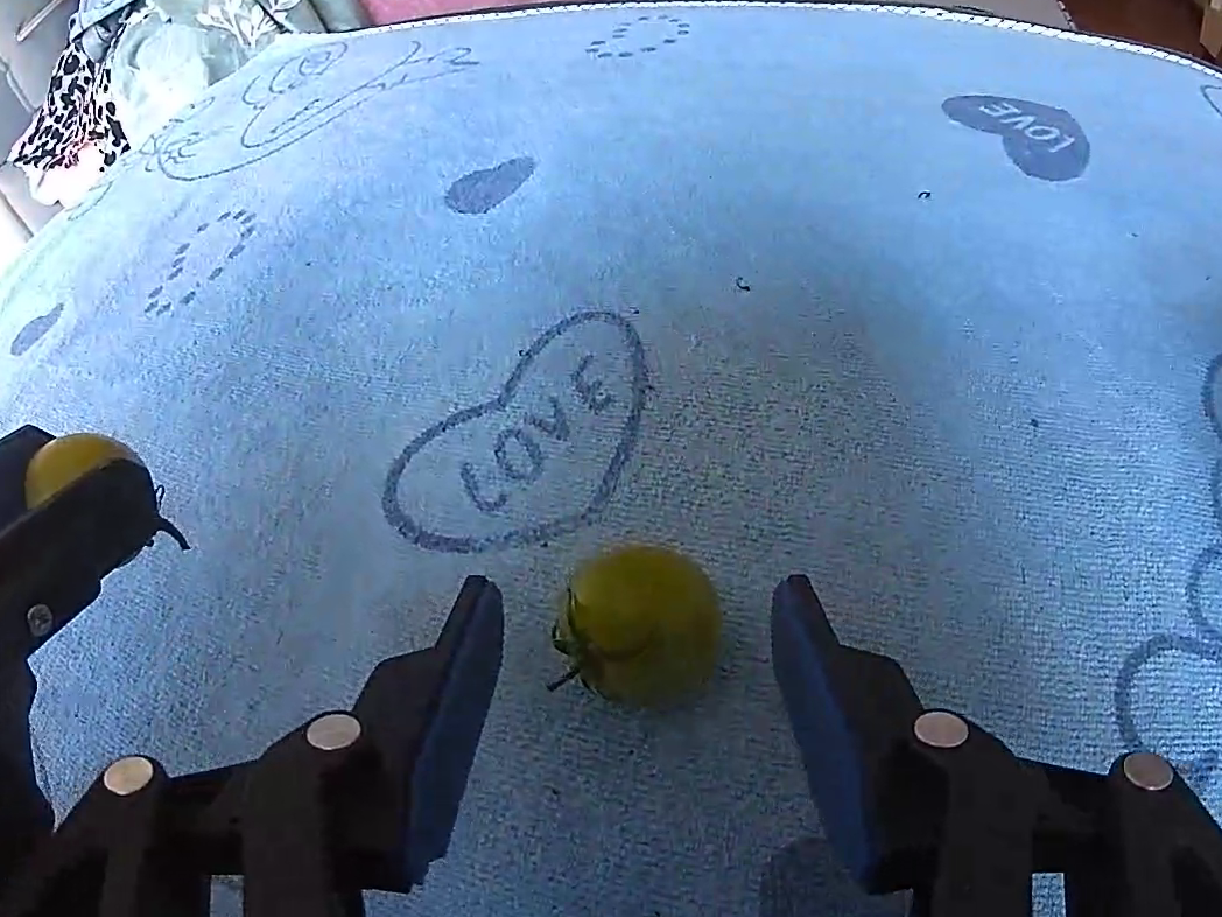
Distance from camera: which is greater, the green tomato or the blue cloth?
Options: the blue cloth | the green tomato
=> the blue cloth
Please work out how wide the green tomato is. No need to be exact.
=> 0.03m
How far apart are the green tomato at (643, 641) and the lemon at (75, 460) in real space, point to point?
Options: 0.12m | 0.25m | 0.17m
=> 0.12m
